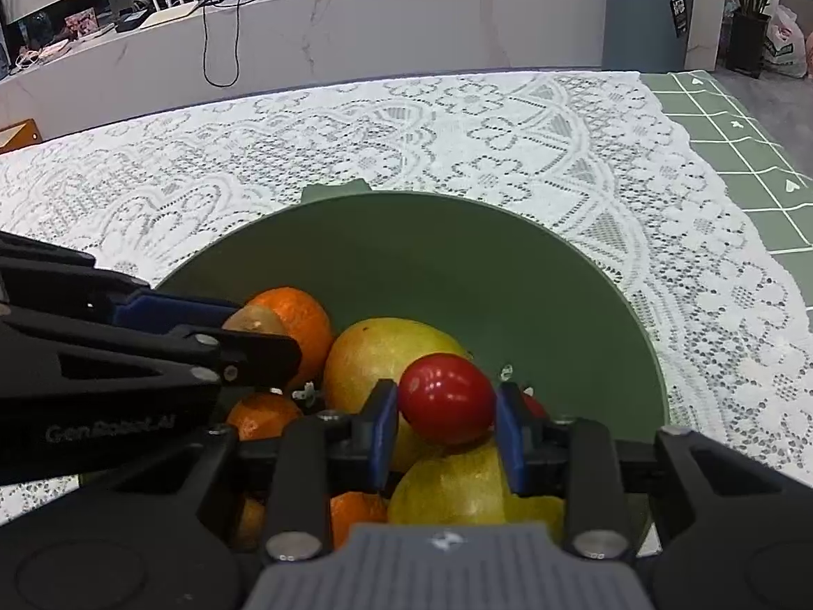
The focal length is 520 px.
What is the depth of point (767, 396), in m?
0.226
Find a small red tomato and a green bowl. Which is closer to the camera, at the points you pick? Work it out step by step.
Small red tomato: at (446, 398), depth: about 13.9 cm
Green bowl: at (477, 271), depth: about 22.5 cm
Comparison: 13.9 < 22.5
Closer: small red tomato
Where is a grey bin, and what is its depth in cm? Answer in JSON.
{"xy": [648, 13], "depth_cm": 117.8}
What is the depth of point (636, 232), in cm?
32.1
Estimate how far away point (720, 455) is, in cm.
7.6
